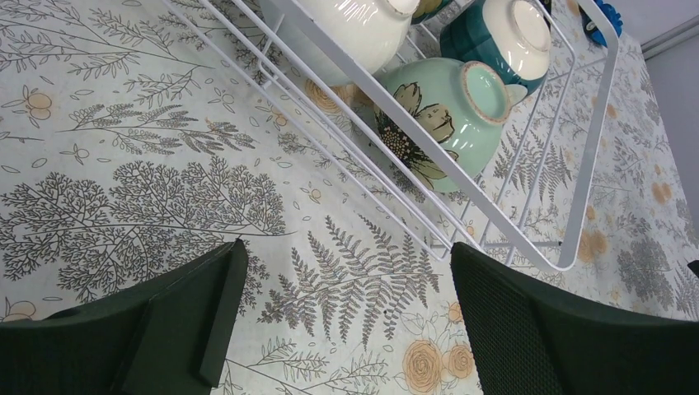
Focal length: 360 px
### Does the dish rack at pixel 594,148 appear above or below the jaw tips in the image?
above

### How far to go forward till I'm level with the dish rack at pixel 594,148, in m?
0.121 meters

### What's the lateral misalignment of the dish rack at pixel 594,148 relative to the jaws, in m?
right 0.188 meters

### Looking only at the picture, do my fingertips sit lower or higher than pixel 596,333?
higher

